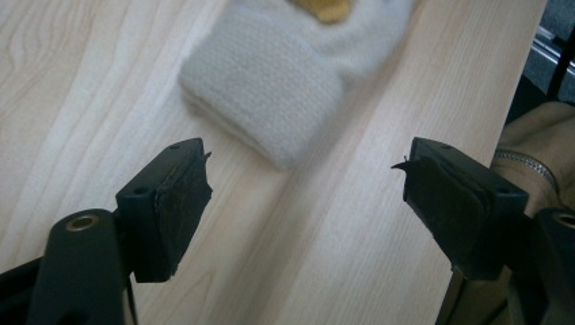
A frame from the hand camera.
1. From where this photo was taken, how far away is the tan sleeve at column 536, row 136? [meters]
0.224
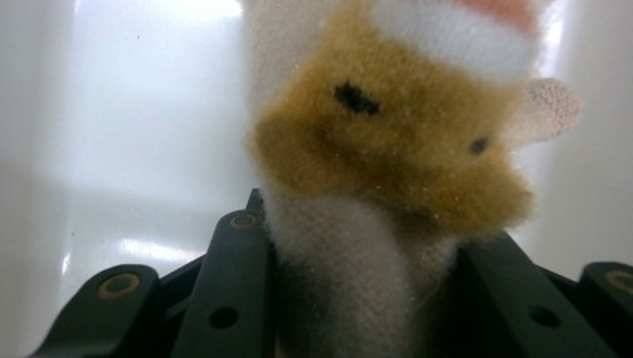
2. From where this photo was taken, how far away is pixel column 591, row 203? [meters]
0.153
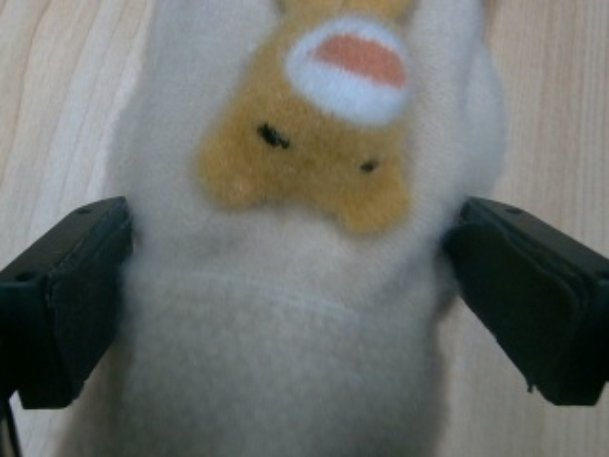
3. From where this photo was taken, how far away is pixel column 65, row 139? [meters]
0.117
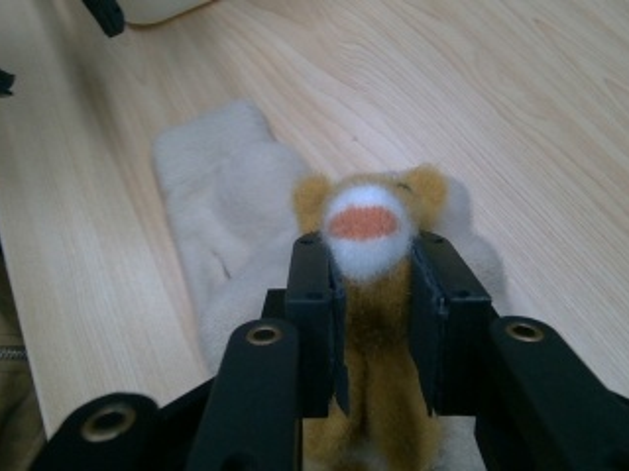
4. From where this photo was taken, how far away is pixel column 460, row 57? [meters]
0.319
